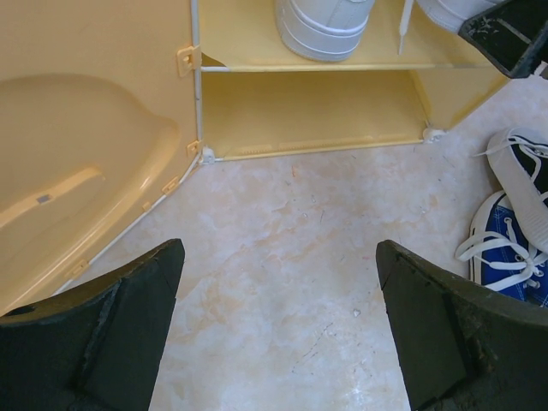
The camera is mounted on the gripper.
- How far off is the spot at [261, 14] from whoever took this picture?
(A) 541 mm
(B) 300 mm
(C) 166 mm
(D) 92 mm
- B
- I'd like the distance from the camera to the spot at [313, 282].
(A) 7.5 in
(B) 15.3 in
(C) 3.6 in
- B
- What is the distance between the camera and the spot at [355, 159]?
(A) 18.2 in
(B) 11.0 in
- A
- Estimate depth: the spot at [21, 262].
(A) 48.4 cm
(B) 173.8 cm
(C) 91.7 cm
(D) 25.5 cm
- D
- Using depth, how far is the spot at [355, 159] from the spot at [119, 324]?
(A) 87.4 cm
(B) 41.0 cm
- B
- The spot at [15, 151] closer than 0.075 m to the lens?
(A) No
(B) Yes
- A
